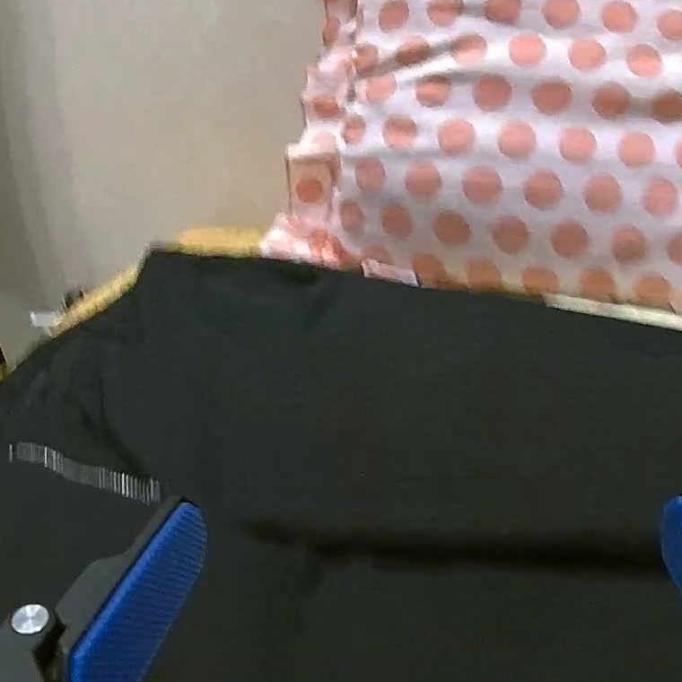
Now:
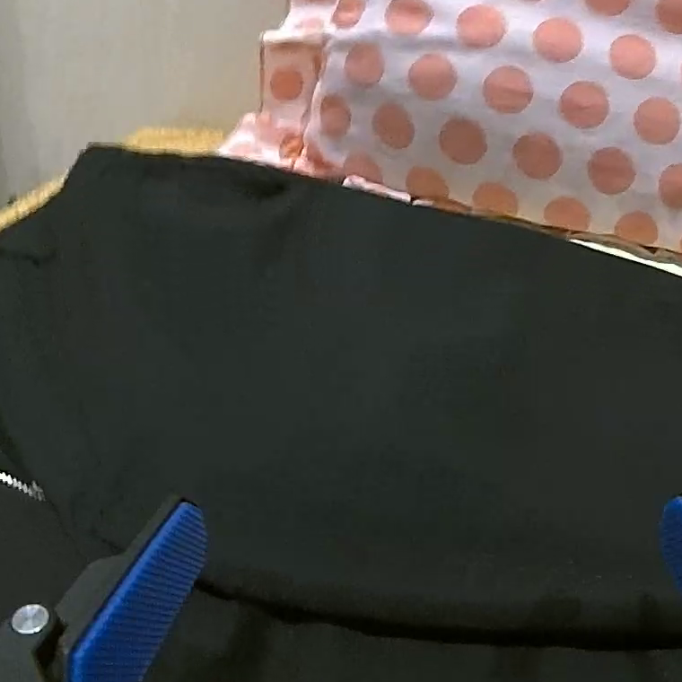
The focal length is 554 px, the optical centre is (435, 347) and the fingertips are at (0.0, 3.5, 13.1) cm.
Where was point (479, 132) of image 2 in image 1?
[463, 220]
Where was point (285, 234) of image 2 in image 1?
[321, 313]
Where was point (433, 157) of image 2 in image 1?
[430, 243]
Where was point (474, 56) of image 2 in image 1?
[452, 160]
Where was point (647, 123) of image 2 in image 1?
[595, 197]
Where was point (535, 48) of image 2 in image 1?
[499, 149]
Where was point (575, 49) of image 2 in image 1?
[531, 145]
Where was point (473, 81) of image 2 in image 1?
[454, 180]
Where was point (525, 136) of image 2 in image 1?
[499, 220]
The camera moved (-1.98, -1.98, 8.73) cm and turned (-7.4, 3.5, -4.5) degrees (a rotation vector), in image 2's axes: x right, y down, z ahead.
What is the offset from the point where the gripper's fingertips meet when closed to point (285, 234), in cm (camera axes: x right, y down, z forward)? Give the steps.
In image 1: (321, 313)
Lens distortion: small
Without the rotation = (321, 313) rotated by (7.4, -3.5, 4.5) degrees = (289, 229)
Shift in y = 229 − 234 = -5 px, too small to triangulate
Estimated depth ≈ 27.0 cm
Right of the camera ≈ -7.6 cm
Down from the camera ≈ -5.8 cm
Offset = (right, down, depth) − fingertips = (-7.6, -5.8, 27.0) − (0.0, 3.5, 13.1) = (-7.6, -9.3, 13.9) cm
Between the fingers? no
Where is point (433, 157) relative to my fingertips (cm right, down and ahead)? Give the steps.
In image 1: (430, 243)
Lens distortion: small
Without the rotation = (430, 243) rotated by (7.4, -3.5, 4.5) degrees = (407, 165)
Shift in x = 407 − 433 = -26 px
Pixels from centre = 407 − 435 = -28 px
Depth = (focal length × move right − pixels from centre × move ahead) / shift = (554 × (-1.98) − (-28) × 8.73) / (-26) = (-1096.92 − (-244.44)) / (-26) = -852.48 / (-26) = 32.8 cm
Right of the camera ≈ -0.1 cm
Down from the camera ≈ -11.8 cm
Offset = (right, down, depth) − fingertips = (-0.1, -11.8, 32.8) − (0.0, 3.5, 13.1) = (-0.1, -15.3, 19.7) cm
Between the fingers? no
